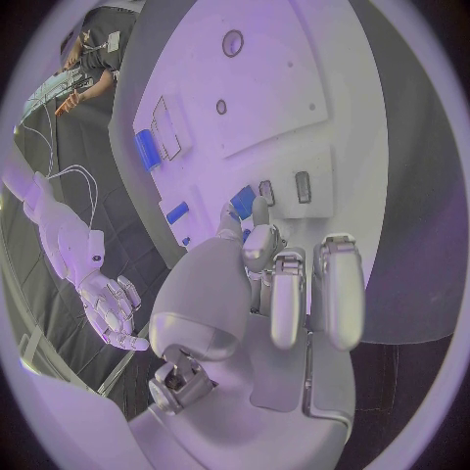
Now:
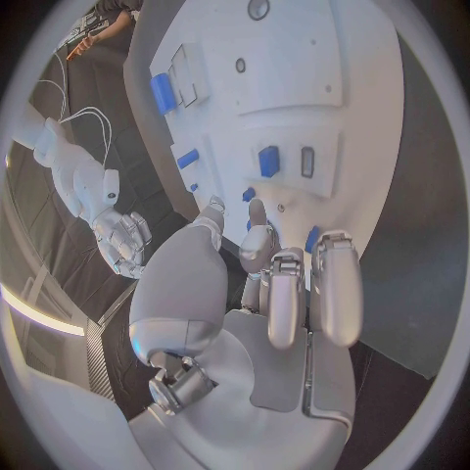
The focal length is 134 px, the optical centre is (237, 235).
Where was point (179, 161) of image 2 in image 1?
[168, 216]
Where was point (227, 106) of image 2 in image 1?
[212, 151]
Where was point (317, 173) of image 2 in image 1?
[315, 196]
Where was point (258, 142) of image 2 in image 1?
[248, 180]
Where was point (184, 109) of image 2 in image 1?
[169, 162]
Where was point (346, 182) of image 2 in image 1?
[344, 195]
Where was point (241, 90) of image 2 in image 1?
[225, 131]
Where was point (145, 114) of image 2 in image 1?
[131, 172]
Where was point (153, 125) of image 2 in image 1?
[139, 183]
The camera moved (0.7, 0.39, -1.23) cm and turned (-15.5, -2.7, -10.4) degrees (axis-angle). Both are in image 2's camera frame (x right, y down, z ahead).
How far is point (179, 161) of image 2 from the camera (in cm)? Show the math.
In image 1: (168, 216)
Lens distortion: too large to triangulate
Depth by eye: about 19.6 cm
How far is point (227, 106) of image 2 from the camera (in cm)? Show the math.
In image 1: (212, 151)
Lens distortion: too large to triangulate
Depth by eye: about 13.4 cm
